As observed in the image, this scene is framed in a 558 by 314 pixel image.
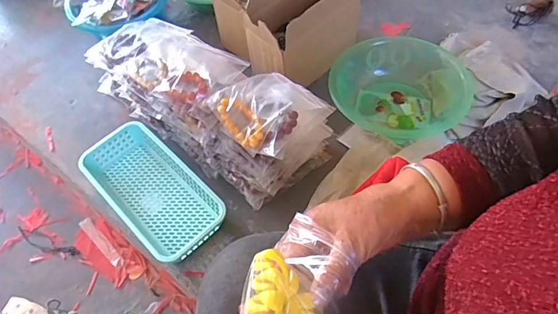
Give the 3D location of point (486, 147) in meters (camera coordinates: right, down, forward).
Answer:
(0.179, -0.008, 0.359)

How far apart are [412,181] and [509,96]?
484 millimetres

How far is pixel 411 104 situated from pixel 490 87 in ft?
0.453

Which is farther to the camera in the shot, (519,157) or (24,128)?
(24,128)

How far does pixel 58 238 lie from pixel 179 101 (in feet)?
1.596

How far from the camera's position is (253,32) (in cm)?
72.5

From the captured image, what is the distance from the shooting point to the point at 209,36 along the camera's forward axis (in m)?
1.005

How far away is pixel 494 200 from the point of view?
1.115 ft

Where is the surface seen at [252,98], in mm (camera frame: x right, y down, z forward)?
(-41, -89, 639)

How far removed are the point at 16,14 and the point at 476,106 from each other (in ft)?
3.499

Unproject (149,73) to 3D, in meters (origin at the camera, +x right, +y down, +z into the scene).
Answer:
(-0.211, -0.136, 0.679)

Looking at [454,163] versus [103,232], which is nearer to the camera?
[454,163]

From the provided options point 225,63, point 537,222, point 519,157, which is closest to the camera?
point 537,222

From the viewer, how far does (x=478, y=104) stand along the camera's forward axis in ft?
2.445

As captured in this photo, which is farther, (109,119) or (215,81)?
(109,119)

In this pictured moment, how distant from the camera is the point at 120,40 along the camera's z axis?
2.499 feet

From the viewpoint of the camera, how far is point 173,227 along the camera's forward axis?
0.690 meters

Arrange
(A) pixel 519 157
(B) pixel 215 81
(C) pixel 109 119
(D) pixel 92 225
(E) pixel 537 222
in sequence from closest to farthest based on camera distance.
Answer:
(E) pixel 537 222 → (A) pixel 519 157 → (B) pixel 215 81 → (C) pixel 109 119 → (D) pixel 92 225

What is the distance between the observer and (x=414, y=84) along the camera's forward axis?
807 millimetres

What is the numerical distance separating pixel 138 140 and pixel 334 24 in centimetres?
41.3

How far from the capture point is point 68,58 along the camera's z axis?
36.42 inches

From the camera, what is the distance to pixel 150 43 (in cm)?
73.9

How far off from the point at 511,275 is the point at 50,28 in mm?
1065
